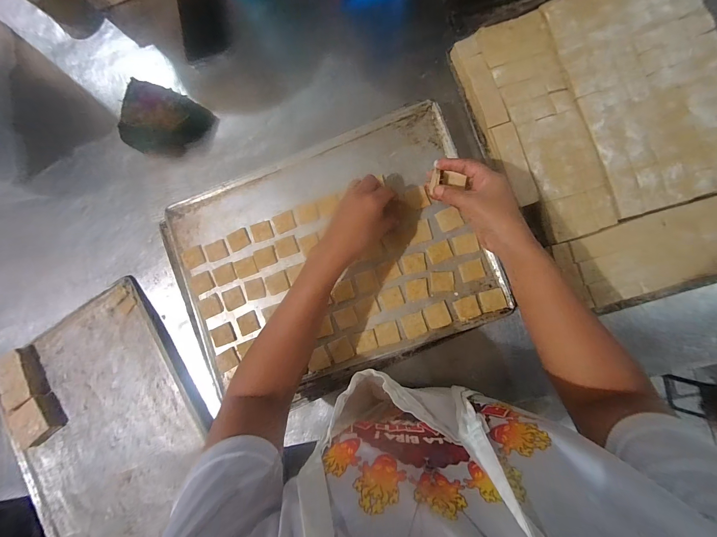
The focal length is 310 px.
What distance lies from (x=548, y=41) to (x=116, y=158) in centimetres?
71.5

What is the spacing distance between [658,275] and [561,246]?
122mm

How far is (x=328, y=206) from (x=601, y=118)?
0.401m

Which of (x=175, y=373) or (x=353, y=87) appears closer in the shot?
(x=353, y=87)

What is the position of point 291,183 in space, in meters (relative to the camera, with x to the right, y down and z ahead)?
(-0.103, -0.131, 0.475)

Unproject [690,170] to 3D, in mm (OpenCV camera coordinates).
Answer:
(439, -130, 411)

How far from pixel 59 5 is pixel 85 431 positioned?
2.500 ft

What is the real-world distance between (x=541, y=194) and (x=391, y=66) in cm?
31.4

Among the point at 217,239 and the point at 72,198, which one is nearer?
the point at 217,239

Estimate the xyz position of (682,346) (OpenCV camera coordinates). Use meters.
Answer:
(0.458, 0.110, 0.440)

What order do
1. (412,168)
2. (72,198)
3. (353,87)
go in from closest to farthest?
(412,168), (353,87), (72,198)

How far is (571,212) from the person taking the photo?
1.428ft

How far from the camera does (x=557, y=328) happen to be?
360 mm

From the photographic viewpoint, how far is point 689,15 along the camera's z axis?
41.4cm

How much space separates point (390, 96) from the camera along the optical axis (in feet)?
1.653

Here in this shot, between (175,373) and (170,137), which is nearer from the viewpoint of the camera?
(170,137)

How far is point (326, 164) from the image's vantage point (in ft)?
1.541

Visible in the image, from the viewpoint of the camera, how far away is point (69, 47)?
1.837 ft

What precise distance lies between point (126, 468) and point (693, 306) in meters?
0.926

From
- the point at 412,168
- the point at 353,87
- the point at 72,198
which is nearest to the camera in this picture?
the point at 412,168

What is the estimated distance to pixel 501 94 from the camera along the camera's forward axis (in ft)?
1.466

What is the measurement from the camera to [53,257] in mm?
556

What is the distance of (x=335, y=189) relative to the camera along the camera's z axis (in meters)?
0.472
